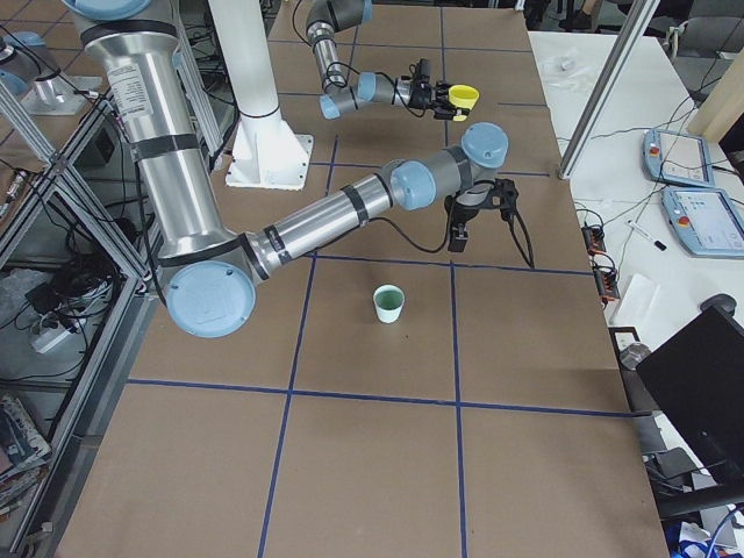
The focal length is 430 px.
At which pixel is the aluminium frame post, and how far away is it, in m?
(637, 19), 1.015 m
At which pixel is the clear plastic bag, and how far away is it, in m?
(563, 69), 1.960 m
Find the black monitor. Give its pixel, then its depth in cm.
(698, 373), 82.3 cm
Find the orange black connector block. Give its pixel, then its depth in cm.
(605, 270), 129.5 cm
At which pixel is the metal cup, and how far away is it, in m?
(634, 352), 1.098 m
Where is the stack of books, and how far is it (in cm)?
(23, 455), 150.7 cm
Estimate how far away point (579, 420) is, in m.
0.985
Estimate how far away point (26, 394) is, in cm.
175.6
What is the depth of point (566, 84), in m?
1.923
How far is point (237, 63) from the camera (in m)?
1.141
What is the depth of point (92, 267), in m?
2.053
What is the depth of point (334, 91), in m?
1.337
